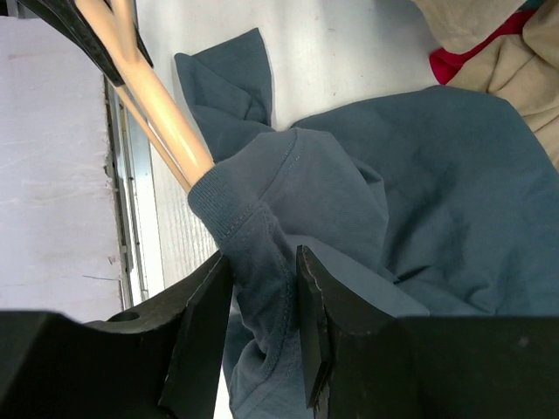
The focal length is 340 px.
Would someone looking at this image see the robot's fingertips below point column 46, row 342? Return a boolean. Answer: false
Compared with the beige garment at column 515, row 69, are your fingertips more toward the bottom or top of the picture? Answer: bottom
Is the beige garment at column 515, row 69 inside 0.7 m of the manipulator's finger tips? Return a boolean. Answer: true
